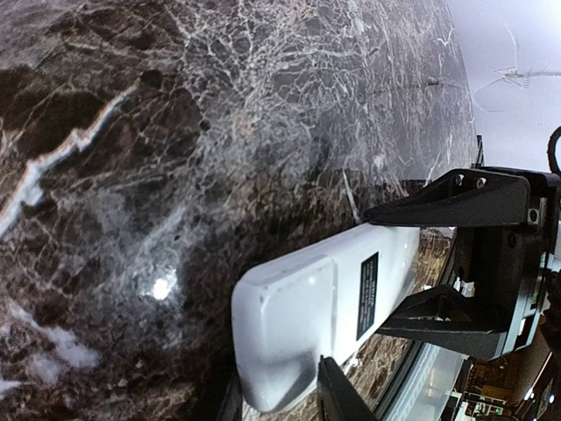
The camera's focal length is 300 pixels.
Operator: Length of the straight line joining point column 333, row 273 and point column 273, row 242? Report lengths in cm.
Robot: About 2.4 centimetres apart.
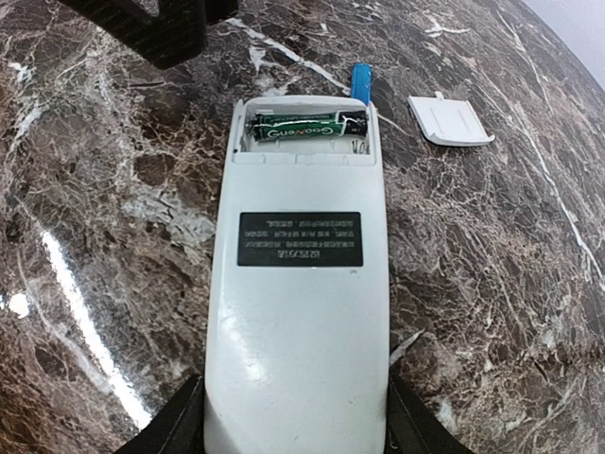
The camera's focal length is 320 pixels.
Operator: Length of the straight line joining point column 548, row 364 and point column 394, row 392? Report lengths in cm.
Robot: About 12.0 centimetres apart.
